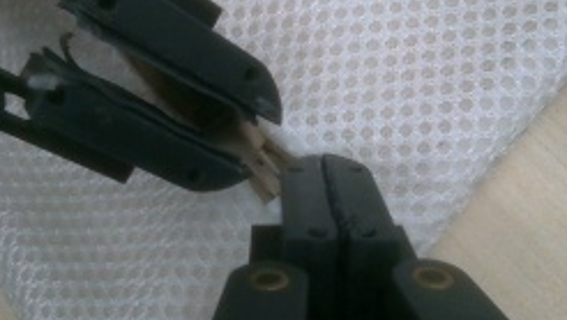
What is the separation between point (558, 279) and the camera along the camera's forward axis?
0.101 metres

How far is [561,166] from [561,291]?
0.082 ft

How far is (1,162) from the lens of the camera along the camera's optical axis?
0.118 m

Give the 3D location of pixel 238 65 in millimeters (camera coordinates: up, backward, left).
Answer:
(17, -90, 8)

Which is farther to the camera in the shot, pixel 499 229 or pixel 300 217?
pixel 499 229

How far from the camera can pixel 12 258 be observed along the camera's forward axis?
4.45 inches

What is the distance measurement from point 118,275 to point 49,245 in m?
0.018

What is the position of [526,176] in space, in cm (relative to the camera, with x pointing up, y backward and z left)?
(-0.3, -10.4, -5.0)

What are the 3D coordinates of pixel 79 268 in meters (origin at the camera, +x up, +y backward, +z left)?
(-0.024, -0.111, 0.046)

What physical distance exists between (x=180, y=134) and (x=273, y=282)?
0.126ft

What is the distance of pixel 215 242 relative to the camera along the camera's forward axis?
0.350ft

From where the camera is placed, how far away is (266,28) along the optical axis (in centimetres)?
11.6

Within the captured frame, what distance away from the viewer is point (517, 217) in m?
0.103

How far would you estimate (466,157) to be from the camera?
0.102m

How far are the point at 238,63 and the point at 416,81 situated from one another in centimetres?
4.1

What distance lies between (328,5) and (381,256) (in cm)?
6.7

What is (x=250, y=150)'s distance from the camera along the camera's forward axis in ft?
0.346

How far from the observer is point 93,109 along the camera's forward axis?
0.265 ft

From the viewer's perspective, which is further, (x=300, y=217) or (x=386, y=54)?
(x=386, y=54)

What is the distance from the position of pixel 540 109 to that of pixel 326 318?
0.216 ft
